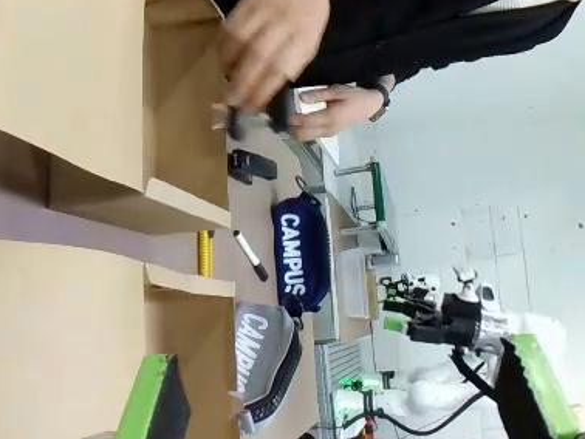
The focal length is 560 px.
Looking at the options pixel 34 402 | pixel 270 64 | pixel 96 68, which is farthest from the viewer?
pixel 270 64

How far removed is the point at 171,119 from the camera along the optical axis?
1.937 ft

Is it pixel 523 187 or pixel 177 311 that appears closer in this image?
pixel 177 311

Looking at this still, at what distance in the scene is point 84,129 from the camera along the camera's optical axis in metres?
0.316

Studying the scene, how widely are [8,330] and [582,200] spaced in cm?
388.4

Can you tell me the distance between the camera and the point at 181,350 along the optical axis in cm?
55.6

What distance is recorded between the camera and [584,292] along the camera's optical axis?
3.353 m

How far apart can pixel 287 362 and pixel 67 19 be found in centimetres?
51.0

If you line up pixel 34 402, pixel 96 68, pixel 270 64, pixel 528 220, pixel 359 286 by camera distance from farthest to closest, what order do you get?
pixel 528 220, pixel 359 286, pixel 270 64, pixel 96 68, pixel 34 402

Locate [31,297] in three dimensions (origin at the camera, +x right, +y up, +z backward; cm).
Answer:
(-14.3, -4.3, -28.4)

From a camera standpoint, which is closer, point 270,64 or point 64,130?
point 64,130

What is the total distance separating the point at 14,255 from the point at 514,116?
3.928 m

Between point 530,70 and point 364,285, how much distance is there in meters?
1.824

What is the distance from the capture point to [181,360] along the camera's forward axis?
21.82 inches

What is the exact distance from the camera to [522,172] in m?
3.625

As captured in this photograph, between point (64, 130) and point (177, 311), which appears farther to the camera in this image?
point (177, 311)

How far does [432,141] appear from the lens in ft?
12.385

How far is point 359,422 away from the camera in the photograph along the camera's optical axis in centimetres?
225.0

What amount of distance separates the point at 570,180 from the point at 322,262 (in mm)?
3144

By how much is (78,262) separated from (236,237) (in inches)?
19.85

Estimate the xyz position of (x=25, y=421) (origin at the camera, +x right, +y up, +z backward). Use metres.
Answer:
(-0.139, -0.105, -0.257)

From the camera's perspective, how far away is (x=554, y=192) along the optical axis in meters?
3.553

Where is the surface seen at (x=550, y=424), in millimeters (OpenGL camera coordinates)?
(55, -44, -106)
